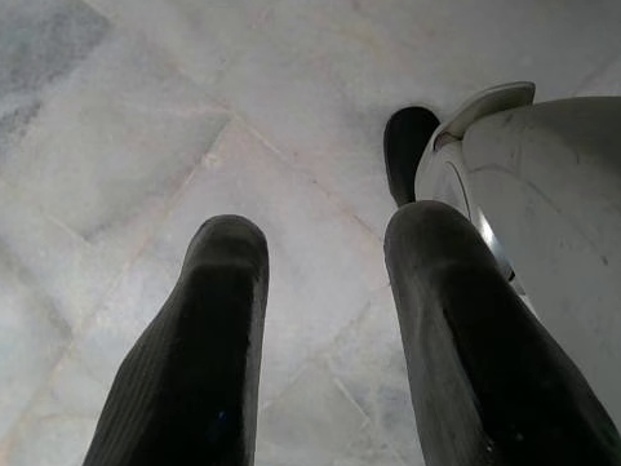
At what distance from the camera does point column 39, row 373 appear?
695 mm
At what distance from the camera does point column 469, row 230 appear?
88 mm
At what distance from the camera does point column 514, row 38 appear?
576 mm
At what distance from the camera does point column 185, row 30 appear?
596 mm
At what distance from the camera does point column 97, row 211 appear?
644 mm
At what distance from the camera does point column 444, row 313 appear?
70 mm
